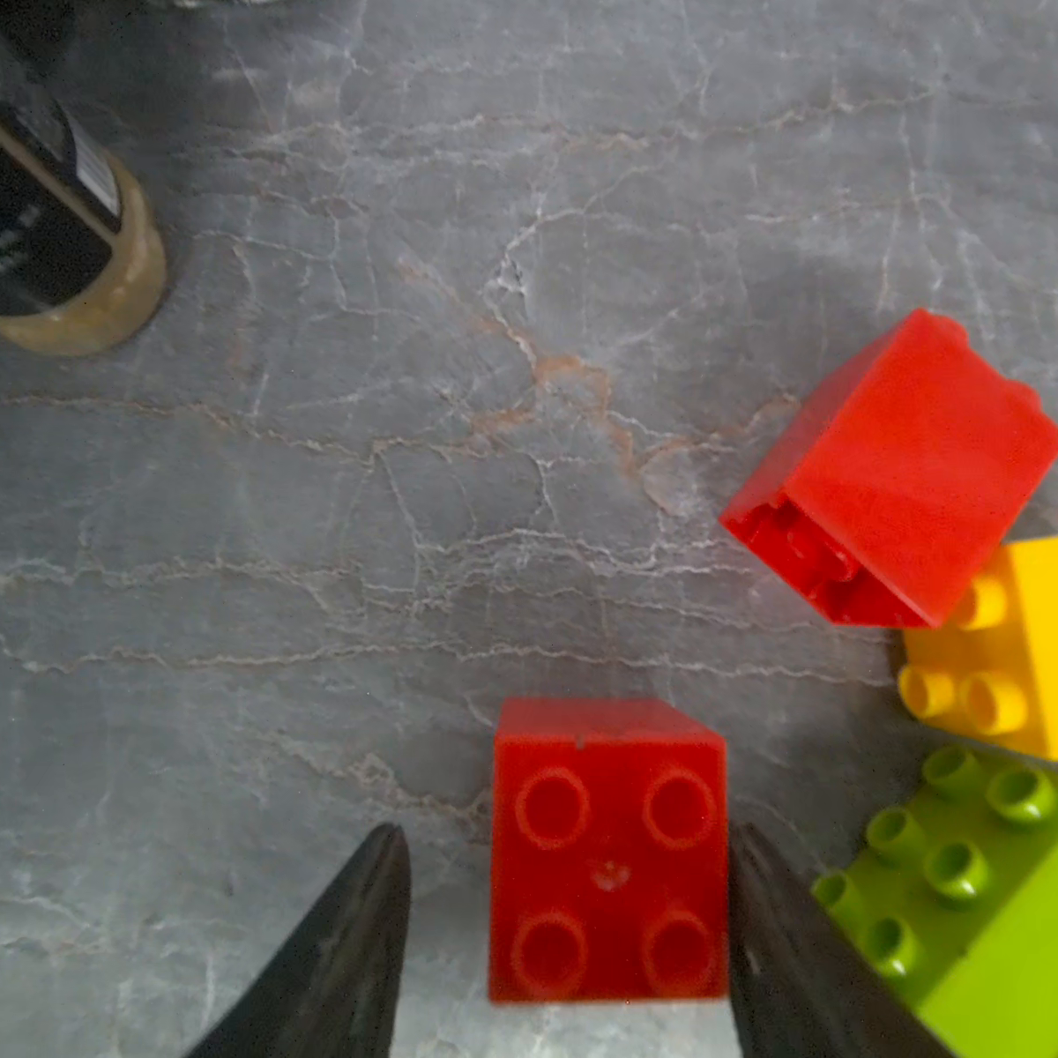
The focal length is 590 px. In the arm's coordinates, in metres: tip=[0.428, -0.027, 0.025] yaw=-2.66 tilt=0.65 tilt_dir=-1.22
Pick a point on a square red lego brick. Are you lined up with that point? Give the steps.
Square red lego brick: pixel (608, 852)
Going straight down, the gripper lands at: (557, 867)
Gap right in the picture ~ 0.005 m
Gap up in the picture ~ 0.009 m
Picture right, in the arm's axes = (cos(yaw), sin(yaw)) = (cos(-2.66), sin(-2.66)) = (-0.886, -0.463)
Picture up, in the arm's axes = (-sin(yaw), cos(yaw)) = (0.463, -0.886)
Move = gap right * picture right + gap up * picture up = 0.005 * (-0.886, -0.463) + 0.009 * (0.463, -0.886) = (0.000, -0.010) m
New position = tip + move = (0.428, -0.027) + (0.000, -0.010) = (0.428, -0.037) m
Length of the move = sqrt(0.000**2 + (-0.010)**2) = 0.010 m
Lined up (within 0.02 m)? 0.010 < 0.02, so yes
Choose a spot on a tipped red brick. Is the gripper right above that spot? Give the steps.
Tipped red brick: pixel (906, 468)
Going straight down, the gripper lands at: (557, 867)
Gap right in the picture ~ 0.054 m
Gap up in the picture ~ 0.059 m
Picture right, in the arm's axes = (cos(yaw), sin(yaw)) = (cos(-2.66), sin(-2.66)) = (-0.886, -0.463)
Picture up, in the arm's axes = (-sin(yaw), cos(yaw)) = (0.463, -0.886)
Move = gap right * picture right + gap up * picture up = 0.054 * (-0.886, -0.463) + 0.059 * (0.463, -0.886) = (-0.021, -0.077) m
New position = tip + move = (0.428, -0.027) + (-0.021, -0.077) = (0.407, -0.104) m
Length of the move = sqrt((-0.021)**2 + (-0.077)**2) = 0.080 m
Lined up (within 0.02 m)? 0.080 >= 0.02, so no
